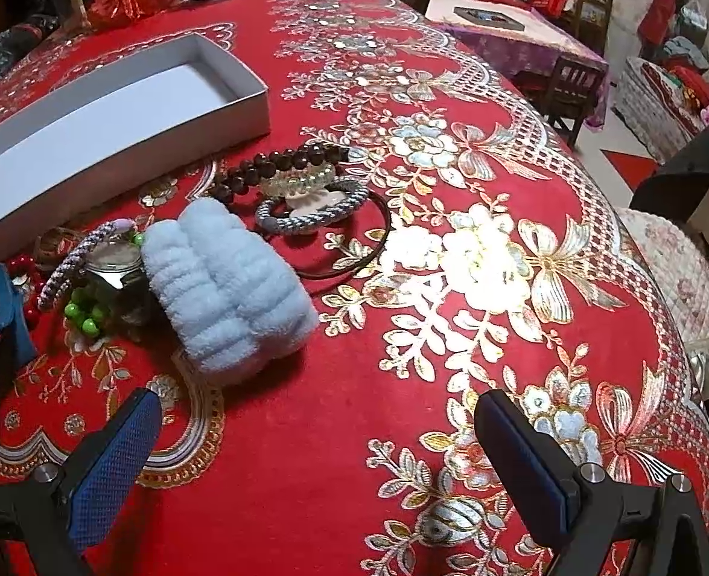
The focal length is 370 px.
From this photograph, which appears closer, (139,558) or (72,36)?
(139,558)

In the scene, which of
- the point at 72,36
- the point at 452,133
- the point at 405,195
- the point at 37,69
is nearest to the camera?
the point at 405,195

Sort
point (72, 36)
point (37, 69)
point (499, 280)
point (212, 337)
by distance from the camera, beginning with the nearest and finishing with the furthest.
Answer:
point (212, 337) → point (499, 280) → point (37, 69) → point (72, 36)

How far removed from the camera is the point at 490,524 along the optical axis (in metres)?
0.118

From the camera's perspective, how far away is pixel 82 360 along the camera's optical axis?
0.144 meters

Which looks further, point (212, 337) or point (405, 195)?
point (405, 195)

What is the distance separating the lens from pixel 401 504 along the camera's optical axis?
0.403 ft

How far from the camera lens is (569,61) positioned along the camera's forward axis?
1.167 m

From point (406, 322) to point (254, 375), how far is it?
0.070m

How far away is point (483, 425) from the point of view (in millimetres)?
110

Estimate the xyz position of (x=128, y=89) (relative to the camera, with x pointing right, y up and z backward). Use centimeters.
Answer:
(-23.3, 21.4, -30.0)

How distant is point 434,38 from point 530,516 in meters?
0.487

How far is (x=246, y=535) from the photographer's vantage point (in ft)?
0.367

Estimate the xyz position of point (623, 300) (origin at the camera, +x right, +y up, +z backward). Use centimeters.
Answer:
(16.0, -0.8, -17.9)

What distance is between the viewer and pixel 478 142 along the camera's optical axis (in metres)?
0.250

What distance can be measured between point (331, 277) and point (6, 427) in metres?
0.191

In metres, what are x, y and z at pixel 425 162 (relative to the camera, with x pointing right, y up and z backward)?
(0.047, 0.082, -0.232)

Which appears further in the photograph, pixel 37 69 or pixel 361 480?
pixel 37 69

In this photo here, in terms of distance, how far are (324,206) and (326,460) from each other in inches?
4.74

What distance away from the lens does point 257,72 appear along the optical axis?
306mm

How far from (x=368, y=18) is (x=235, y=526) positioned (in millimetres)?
569

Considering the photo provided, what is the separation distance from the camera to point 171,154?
20.7 centimetres

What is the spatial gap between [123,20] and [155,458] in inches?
31.08
